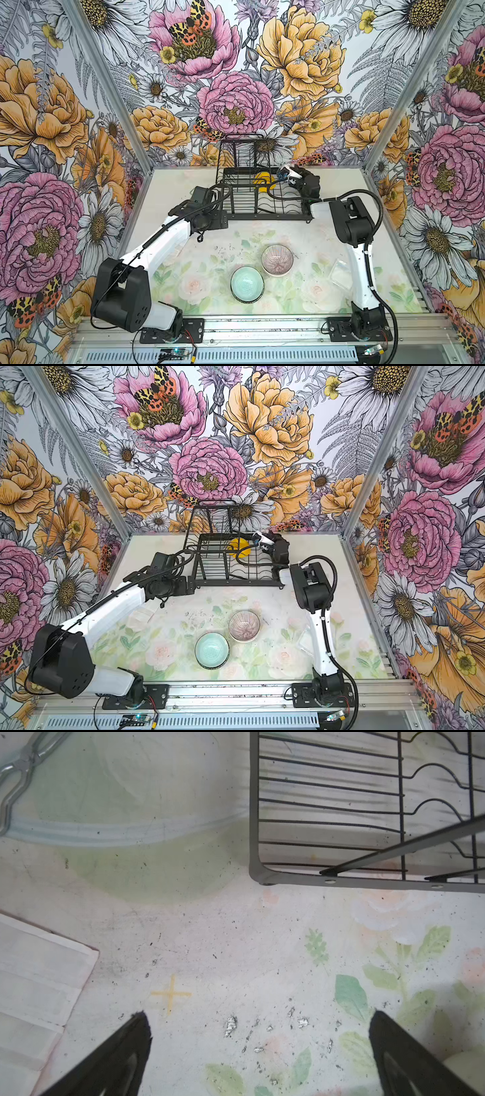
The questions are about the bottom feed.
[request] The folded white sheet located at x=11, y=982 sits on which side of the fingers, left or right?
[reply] Should be left.
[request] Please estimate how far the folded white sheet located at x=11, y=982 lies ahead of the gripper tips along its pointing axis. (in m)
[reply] Estimated 0.067 m.
